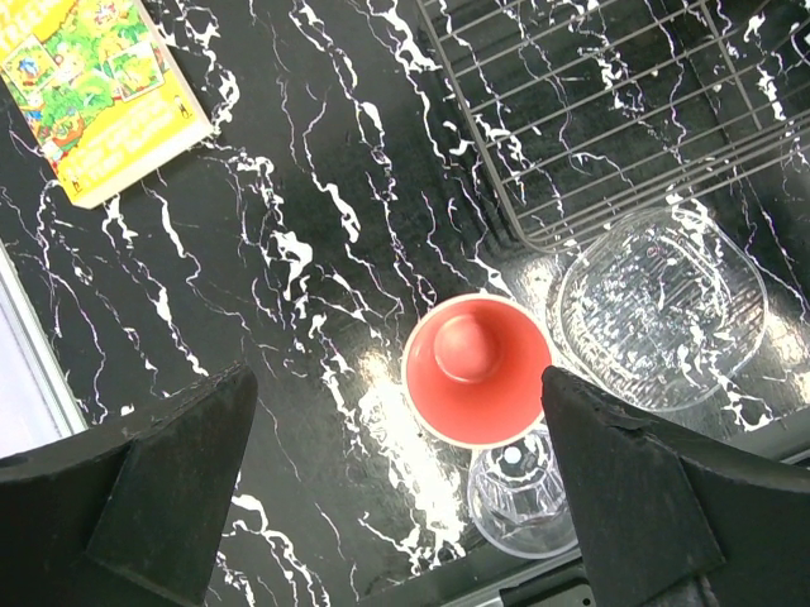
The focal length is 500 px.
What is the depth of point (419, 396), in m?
0.299
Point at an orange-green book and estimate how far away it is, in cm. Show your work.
Position in the image: (103, 89)
Edges: (24, 116), (159, 40)
Span in the image = sqrt((159 - 24)^2 + (116 - 40)^2) = 155 px
Real span: about 13.1 cm
Depth = focal length * real span / span in the image = 500 * 13.1 / 155 = 42.3 cm
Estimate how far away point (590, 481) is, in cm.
11.1
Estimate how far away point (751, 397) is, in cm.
38.7
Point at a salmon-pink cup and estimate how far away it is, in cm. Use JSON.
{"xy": [475, 367], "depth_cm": 40.0}
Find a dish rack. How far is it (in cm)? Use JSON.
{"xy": [595, 114], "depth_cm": 39.2}
